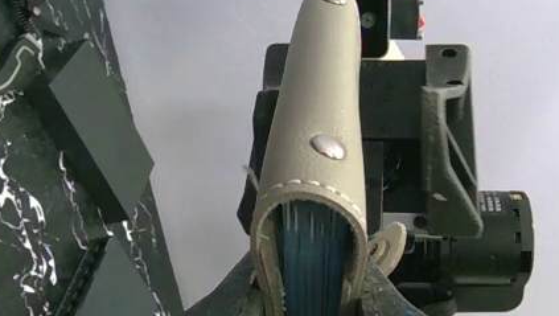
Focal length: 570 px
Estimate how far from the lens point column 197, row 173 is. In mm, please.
729 millimeters
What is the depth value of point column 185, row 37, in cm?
70.6 centimeters
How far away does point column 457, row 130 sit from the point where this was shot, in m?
0.253 meters
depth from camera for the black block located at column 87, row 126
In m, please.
0.559 meters
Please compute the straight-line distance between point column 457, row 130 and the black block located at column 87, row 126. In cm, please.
40.2 centimeters
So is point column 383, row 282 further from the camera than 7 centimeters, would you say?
Yes
